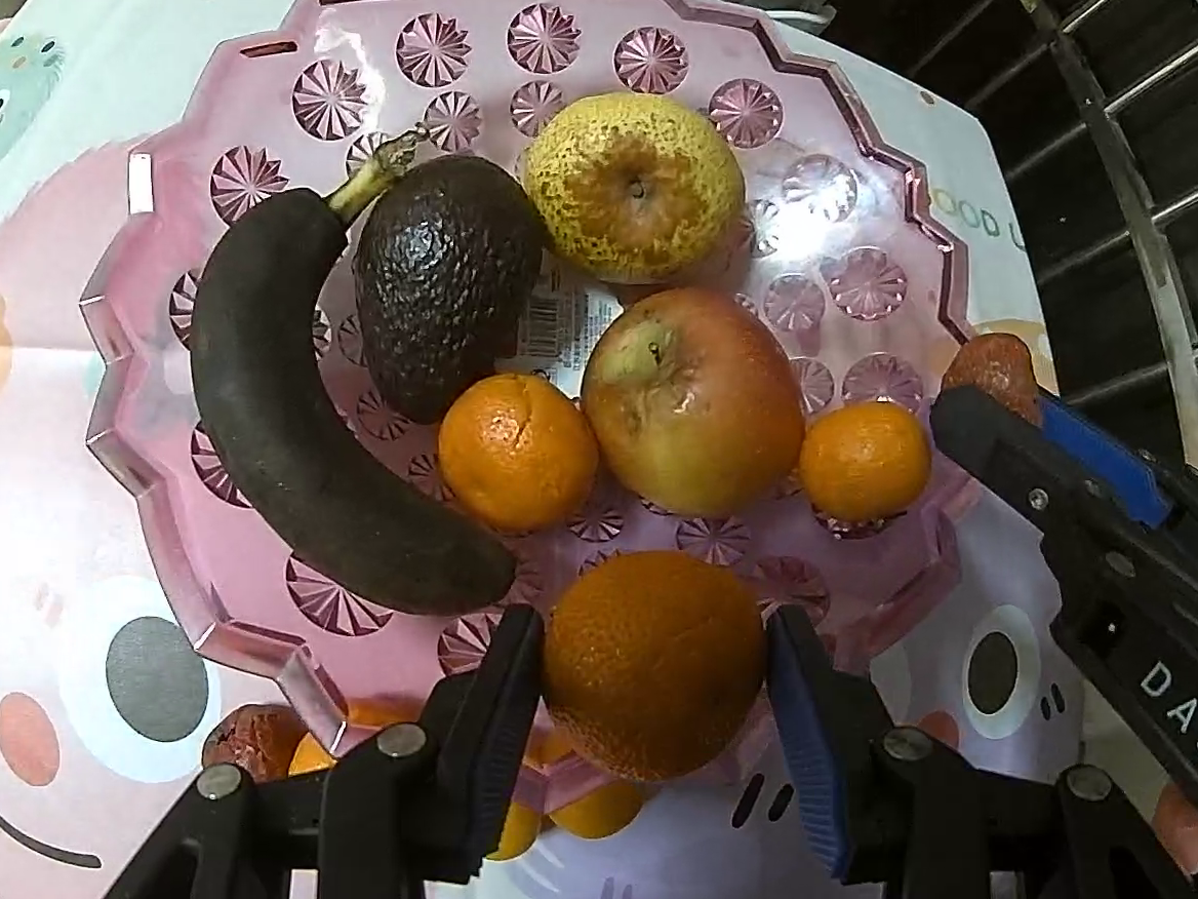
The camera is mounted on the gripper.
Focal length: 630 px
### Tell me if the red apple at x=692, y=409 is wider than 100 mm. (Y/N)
N

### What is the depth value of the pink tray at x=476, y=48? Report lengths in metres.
0.191 m

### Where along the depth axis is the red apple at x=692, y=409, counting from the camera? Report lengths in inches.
6.5 in

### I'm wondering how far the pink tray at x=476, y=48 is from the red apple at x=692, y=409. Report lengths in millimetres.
161 mm

